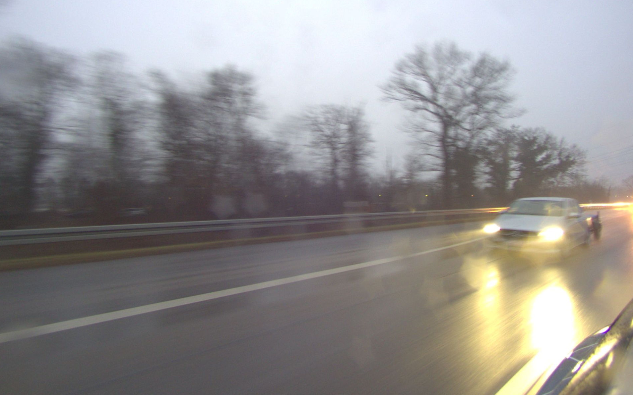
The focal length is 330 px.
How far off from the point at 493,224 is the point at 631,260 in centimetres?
293

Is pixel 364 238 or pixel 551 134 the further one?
pixel 551 134

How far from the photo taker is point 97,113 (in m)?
35.8

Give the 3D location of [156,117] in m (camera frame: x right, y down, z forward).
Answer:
(-11.12, -5.36, 22.69)

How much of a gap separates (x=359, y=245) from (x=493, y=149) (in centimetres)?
3810

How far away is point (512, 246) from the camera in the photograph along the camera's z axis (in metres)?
8.55

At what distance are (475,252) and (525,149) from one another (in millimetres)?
74537

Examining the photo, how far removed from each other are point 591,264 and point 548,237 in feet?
3.26

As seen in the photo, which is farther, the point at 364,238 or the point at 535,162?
the point at 535,162

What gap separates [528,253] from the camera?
27.5 ft

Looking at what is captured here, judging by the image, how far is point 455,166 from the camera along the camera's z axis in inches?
1718

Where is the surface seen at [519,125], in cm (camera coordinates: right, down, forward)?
(4234, -1444, 6897)

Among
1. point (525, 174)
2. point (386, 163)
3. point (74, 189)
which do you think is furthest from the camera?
point (525, 174)

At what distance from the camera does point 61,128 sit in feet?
159

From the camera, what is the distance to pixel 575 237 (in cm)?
875

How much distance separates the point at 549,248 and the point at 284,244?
693cm

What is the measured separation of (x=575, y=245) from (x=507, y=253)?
6.13 ft

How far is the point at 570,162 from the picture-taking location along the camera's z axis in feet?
217

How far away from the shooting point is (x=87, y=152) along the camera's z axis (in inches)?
1499

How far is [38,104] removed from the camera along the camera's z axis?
131 ft

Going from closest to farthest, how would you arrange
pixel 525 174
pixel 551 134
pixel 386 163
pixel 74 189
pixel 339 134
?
pixel 74 189 < pixel 386 163 < pixel 339 134 < pixel 551 134 < pixel 525 174

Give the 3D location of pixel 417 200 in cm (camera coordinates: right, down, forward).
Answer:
(1522, 45, 4951)
